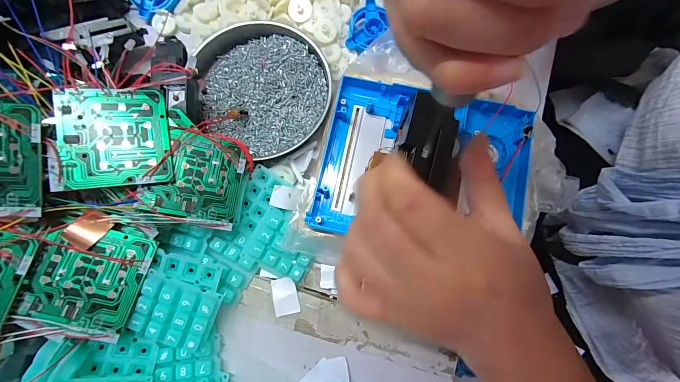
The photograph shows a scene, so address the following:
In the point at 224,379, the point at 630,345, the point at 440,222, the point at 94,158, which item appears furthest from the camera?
the point at 630,345

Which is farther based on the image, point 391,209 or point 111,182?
point 111,182

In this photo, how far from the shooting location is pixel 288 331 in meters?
0.258

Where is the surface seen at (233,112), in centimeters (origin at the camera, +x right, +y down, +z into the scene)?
(-9.9, -7.4, 29.2)

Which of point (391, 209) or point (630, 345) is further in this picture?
point (630, 345)

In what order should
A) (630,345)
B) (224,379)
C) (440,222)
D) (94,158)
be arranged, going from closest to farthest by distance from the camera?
(440,222) < (94,158) < (224,379) < (630,345)

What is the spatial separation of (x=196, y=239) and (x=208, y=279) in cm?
3.6

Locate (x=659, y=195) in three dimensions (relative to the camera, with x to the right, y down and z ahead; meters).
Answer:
(0.205, 0.003, 0.200)

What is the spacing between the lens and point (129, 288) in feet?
0.754

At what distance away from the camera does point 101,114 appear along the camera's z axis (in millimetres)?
228

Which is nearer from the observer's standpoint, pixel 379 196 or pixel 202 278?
pixel 379 196

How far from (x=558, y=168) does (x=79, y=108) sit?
1.202ft

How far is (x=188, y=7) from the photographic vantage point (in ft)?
1.076

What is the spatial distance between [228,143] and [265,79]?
84 millimetres

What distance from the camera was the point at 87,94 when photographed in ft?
0.739

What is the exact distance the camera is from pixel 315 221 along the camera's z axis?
9.66 inches

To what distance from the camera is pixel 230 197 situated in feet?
0.853

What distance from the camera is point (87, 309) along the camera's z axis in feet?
0.724

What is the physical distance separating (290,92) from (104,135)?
15.6 cm

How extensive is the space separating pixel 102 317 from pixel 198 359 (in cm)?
7.5

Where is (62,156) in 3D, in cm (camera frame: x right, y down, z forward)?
(-19.1, -2.4, 21.5)

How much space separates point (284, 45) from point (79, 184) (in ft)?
0.677

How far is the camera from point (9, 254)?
0.209 metres
